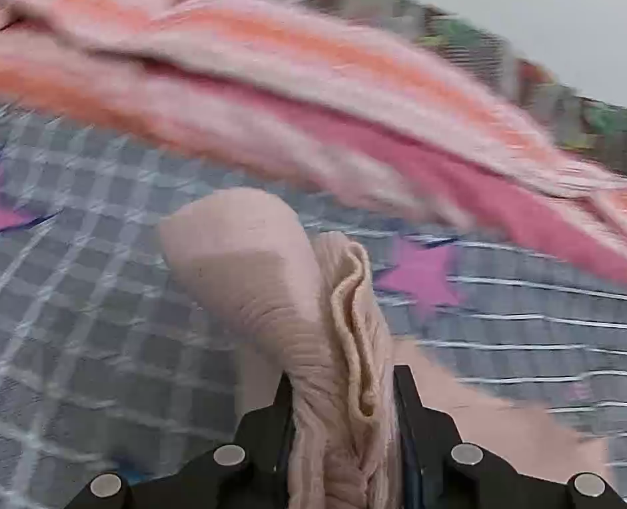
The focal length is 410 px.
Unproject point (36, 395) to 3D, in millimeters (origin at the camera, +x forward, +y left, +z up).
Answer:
(202, 175, -84)

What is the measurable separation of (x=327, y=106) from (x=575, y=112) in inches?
16.96

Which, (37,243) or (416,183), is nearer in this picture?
(37,243)

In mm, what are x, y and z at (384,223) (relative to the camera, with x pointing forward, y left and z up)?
(430, -75, 33)

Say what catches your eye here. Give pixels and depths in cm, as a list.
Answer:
- blanket [19,344]: 22.6 cm
- small pale pink ribbed garment [299,317]: 10.5 cm

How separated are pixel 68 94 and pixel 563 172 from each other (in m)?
0.612

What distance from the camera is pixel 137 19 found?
38.9 centimetres

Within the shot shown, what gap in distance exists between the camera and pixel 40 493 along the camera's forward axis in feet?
0.508

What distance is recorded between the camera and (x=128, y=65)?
38.4cm

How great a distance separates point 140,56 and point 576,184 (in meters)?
0.539

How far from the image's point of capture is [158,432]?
0.717ft

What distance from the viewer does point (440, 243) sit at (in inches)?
16.72

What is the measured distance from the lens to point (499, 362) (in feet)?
1.184

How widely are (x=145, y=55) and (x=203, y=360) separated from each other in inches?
12.70

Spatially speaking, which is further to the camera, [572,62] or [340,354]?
[572,62]

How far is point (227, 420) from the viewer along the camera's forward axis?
24.3cm

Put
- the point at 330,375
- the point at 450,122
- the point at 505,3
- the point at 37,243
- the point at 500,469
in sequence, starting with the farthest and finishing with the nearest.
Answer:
the point at 505,3
the point at 450,122
the point at 37,243
the point at 330,375
the point at 500,469

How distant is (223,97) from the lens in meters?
0.396
